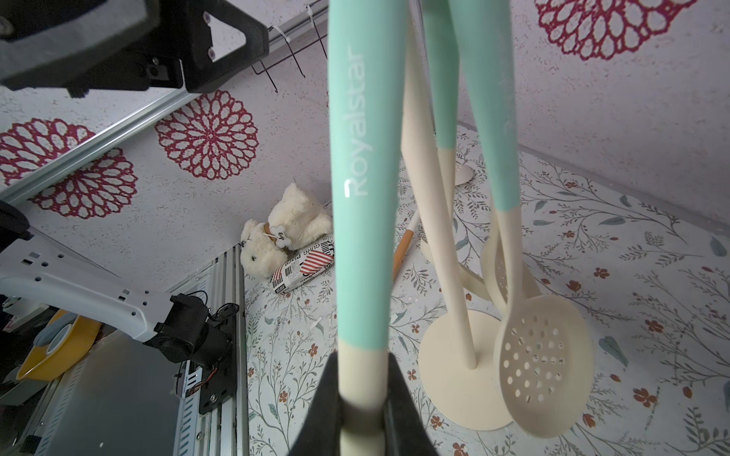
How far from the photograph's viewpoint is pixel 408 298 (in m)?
0.452

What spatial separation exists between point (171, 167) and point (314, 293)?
44.7 cm

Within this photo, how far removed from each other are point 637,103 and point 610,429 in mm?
418

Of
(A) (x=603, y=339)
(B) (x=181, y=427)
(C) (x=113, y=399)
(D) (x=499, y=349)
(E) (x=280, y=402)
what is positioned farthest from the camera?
(C) (x=113, y=399)

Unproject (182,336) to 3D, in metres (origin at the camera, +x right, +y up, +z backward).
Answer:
(-0.301, -0.177, -0.427)

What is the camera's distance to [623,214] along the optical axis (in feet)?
1.315

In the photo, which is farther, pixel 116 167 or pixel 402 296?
pixel 116 167

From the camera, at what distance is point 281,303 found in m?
0.558

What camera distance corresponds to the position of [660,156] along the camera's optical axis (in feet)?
1.289

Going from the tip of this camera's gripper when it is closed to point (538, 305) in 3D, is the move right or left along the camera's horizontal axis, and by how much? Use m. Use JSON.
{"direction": "right", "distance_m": 0.136}

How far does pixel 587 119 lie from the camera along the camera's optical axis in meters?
0.455

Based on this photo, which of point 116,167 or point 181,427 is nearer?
point 181,427

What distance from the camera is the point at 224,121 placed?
60.4cm

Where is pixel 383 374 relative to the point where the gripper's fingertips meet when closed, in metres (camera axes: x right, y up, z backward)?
(0.005, 0.013, 0.026)

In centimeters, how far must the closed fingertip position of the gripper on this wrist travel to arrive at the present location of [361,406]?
2.7

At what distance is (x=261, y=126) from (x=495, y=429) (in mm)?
700

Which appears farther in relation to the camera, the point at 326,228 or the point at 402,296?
the point at 326,228

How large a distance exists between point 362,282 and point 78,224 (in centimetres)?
85.4

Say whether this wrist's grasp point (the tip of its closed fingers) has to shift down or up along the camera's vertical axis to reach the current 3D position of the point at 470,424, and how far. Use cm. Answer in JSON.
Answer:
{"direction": "down", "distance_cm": 17.8}

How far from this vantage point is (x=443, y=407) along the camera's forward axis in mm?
331

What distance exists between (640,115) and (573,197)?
0.452 feet

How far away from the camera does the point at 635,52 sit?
35.6cm

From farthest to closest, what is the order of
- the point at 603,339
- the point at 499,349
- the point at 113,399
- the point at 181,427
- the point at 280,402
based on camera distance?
the point at 113,399 → the point at 181,427 → the point at 280,402 → the point at 603,339 → the point at 499,349

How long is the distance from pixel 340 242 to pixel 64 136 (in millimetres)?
765

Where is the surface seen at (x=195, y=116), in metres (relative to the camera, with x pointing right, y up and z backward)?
(-0.379, 0.225, -0.578)

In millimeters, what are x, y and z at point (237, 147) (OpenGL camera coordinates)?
(-314, 178, -643)

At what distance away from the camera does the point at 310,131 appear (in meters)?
0.692
